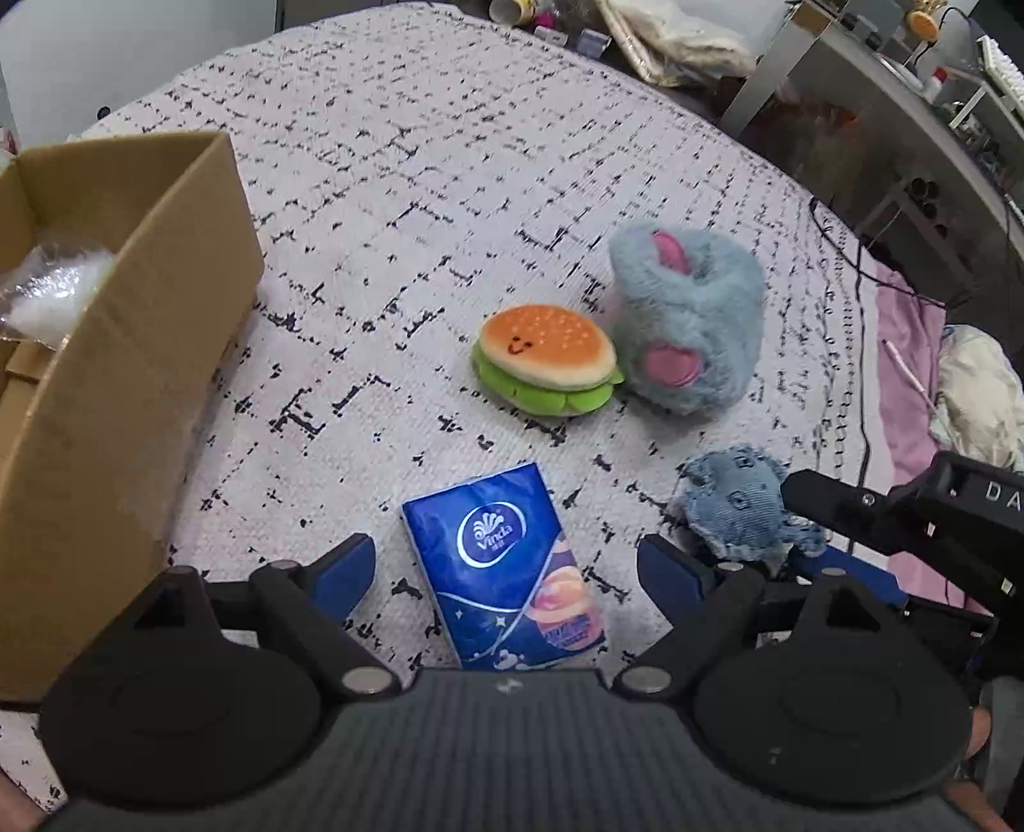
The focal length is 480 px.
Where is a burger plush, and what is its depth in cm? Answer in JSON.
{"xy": [545, 359], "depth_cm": 17.7}
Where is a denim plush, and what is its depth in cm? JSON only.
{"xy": [734, 507], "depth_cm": 17.9}
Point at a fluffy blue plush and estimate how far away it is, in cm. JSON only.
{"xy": [688, 330], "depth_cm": 16.8}
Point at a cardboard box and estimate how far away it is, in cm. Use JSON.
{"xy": [97, 420], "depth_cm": 9.4}
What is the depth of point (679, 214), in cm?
32.1
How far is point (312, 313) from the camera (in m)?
0.205
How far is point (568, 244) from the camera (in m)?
0.264
